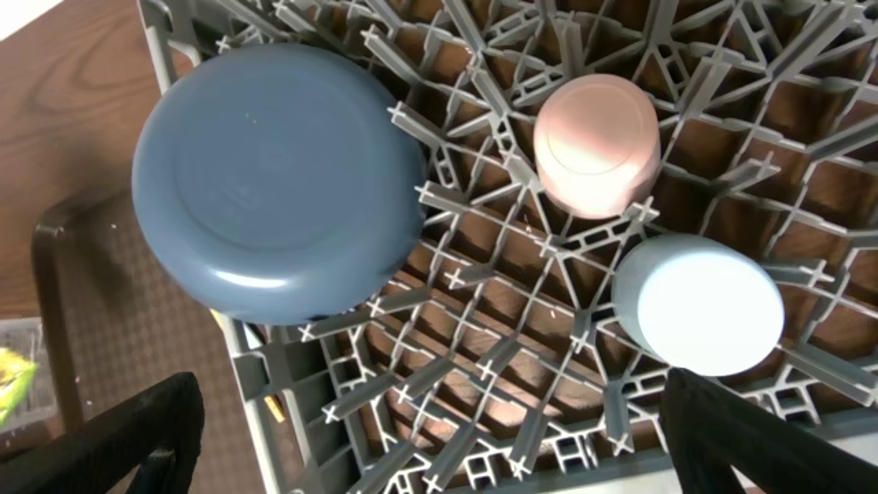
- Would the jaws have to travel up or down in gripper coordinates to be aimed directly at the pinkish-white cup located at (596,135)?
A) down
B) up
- B
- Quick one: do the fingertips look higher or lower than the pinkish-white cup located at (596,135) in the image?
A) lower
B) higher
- A
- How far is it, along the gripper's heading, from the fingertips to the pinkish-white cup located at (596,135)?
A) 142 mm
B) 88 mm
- A
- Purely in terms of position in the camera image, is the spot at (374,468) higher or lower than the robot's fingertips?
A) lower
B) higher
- A
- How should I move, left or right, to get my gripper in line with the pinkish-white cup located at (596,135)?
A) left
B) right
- B
